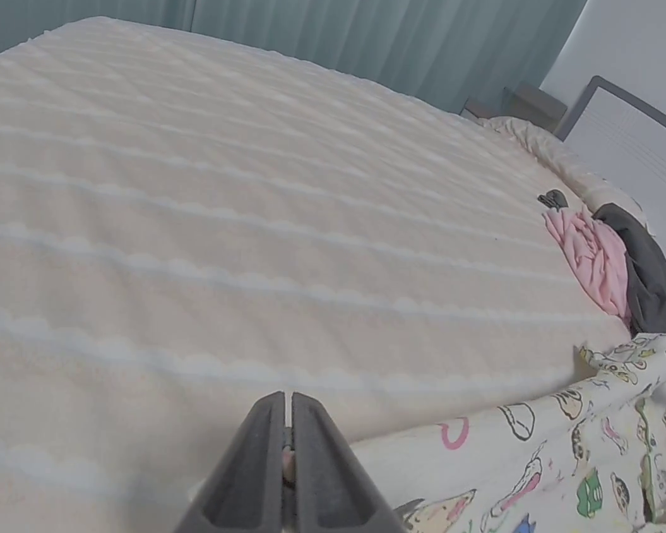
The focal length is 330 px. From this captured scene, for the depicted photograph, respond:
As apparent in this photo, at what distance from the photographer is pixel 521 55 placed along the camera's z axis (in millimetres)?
1358

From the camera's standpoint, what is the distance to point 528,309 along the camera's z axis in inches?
15.30

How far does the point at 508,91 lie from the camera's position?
4.938ft

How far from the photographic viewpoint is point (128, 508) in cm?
12.4

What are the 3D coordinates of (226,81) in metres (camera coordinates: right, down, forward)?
(-0.197, -0.354, 0.543)

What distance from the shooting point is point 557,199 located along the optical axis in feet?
2.41

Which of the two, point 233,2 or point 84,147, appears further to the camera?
point 233,2

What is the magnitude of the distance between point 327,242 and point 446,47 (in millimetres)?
1384

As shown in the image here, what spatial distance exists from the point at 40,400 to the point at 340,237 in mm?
289

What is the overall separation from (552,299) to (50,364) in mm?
554

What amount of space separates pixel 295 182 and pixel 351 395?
0.837 feet

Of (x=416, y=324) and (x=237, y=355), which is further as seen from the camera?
(x=416, y=324)

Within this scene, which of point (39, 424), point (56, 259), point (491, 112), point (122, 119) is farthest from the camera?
point (491, 112)

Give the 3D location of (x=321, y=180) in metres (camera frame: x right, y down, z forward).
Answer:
(-0.014, -0.108, 0.408)

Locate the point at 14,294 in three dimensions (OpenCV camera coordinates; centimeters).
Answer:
(-21.2, 2.5, 15.9)

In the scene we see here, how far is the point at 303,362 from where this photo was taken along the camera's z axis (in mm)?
227

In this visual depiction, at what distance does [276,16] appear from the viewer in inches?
39.75

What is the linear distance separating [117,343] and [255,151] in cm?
30.3

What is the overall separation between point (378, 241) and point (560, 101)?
1.71 meters

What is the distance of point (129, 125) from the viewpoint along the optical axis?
0.34 meters

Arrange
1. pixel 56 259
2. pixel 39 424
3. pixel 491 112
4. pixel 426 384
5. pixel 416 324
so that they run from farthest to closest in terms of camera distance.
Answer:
pixel 491 112 → pixel 416 324 → pixel 426 384 → pixel 56 259 → pixel 39 424

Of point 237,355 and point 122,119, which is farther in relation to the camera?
point 122,119

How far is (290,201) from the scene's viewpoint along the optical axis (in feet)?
1.15
